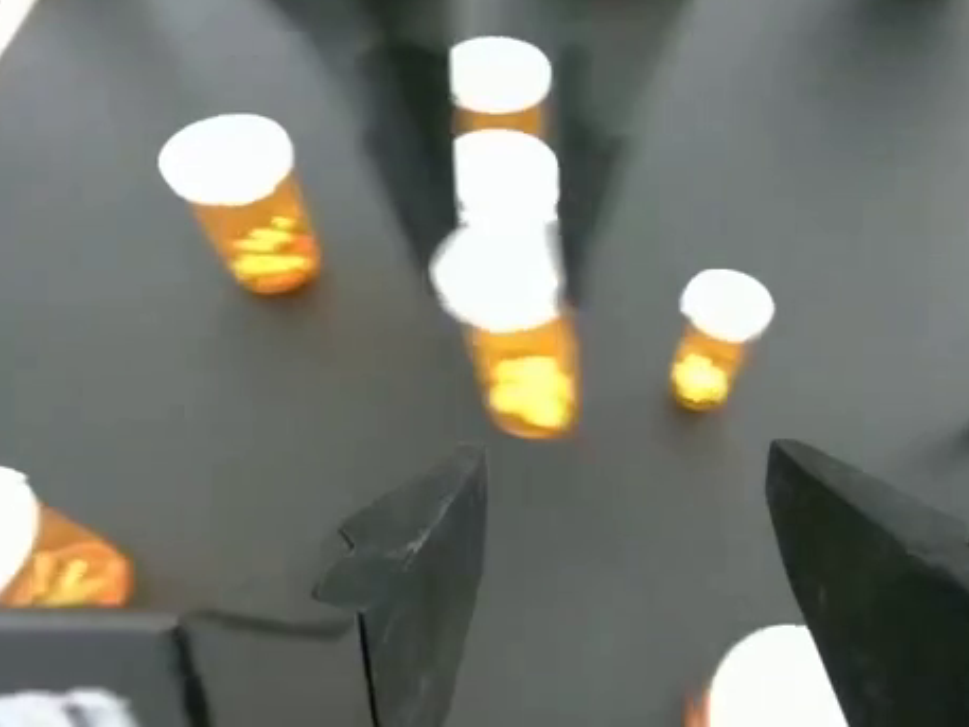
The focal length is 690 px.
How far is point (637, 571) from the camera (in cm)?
24.7
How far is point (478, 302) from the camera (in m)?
0.14
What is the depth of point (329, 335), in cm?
29.9
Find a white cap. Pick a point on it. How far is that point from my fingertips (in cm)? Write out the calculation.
Where the fingertips would meet: at (627, 466), depth: about 10.9 cm
White cap: at (225, 157), depth: about 26.6 cm
Ahead = object depth - fingertip depth = 26.6 - 10.9 = 15.7 cm
Right of the fingertips: about -14.1 cm
Down from the fingertips: about -9.3 cm
Straight-line distance = sqrt(ahead^2 + right^2 + down^2) = sqrt(15.7^2 + (-14.1)^2 + (-9.3)^2) = 23.1 cm
